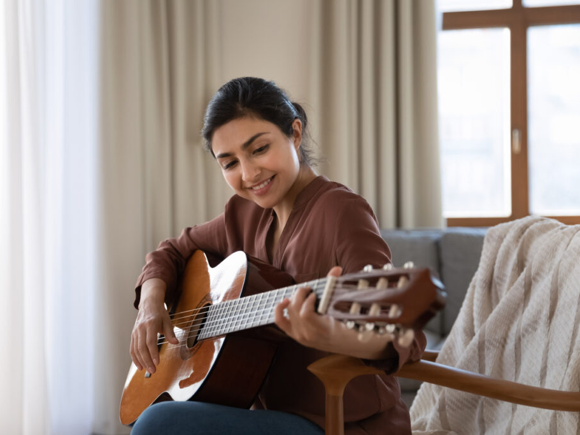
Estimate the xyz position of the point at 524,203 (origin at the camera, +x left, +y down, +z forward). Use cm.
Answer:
(-132, -8, 322)

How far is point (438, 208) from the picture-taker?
297 centimetres

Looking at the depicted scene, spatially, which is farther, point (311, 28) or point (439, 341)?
point (311, 28)

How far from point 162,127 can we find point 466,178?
1756 mm

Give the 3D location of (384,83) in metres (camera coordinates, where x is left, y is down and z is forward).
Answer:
(-0.49, -0.69, 2.94)

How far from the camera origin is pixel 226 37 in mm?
3155

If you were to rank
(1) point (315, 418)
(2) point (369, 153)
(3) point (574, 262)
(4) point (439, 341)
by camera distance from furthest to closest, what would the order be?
1. (2) point (369, 153)
2. (4) point (439, 341)
3. (3) point (574, 262)
4. (1) point (315, 418)

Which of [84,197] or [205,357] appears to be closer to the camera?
[205,357]

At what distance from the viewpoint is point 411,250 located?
2527mm

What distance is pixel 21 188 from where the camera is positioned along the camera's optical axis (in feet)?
6.73

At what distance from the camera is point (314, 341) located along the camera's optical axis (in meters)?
0.87

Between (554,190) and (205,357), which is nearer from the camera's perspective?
(205,357)

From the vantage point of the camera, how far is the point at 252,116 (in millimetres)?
1245

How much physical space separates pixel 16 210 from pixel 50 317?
1.82 feet

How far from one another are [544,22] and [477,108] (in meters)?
0.57

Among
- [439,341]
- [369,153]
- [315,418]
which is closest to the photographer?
[315,418]

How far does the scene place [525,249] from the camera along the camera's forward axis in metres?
1.55

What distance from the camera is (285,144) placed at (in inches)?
50.4

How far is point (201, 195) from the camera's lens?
3017mm

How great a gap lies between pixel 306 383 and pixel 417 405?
0.62 m

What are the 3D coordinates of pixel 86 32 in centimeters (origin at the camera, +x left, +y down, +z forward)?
(95, -86, 262)

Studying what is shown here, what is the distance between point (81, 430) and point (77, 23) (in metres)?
1.87

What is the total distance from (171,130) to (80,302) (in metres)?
1.01
